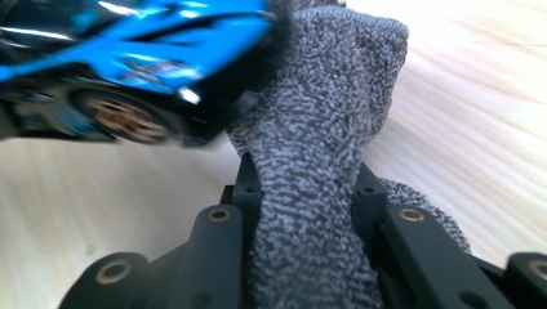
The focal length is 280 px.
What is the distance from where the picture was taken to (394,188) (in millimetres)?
95

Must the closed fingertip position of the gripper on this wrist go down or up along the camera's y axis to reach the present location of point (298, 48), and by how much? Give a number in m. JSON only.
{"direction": "up", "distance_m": 0.038}

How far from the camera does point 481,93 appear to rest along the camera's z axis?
152 millimetres

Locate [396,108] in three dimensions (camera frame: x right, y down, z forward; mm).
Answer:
(70, -26, 157)

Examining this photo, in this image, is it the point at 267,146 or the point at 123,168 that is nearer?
the point at 267,146

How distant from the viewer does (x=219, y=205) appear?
74mm

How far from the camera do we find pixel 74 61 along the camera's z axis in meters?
0.06

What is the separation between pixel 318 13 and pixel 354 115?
0.111 feet

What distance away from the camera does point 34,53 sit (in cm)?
6.6

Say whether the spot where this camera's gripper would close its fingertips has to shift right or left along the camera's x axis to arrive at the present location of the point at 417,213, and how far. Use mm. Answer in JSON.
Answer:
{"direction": "right", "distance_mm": 28}

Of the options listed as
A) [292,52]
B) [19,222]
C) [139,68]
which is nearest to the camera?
[139,68]

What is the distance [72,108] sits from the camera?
0.07m

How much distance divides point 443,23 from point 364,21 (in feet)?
0.41

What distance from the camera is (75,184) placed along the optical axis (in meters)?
0.17

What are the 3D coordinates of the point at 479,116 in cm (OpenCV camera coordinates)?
(10.9, -2.0, 14.7)

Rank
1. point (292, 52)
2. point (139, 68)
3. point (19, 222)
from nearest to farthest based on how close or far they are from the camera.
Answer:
1. point (139, 68)
2. point (292, 52)
3. point (19, 222)

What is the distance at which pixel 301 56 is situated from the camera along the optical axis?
0.08m

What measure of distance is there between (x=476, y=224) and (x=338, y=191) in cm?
9.3

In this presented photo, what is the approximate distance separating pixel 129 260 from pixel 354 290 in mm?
49

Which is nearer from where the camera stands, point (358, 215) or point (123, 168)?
point (358, 215)

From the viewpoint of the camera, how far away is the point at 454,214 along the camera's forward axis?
0.419 ft

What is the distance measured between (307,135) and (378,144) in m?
0.09

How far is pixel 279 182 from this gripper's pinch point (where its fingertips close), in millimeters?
40

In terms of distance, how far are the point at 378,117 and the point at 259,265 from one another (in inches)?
2.56

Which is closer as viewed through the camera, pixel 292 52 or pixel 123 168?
pixel 292 52

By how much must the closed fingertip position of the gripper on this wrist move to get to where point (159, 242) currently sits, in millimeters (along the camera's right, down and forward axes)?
(-69, 40, 35)

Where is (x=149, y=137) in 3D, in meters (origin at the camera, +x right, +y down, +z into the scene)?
(-0.033, -0.005, 0.075)
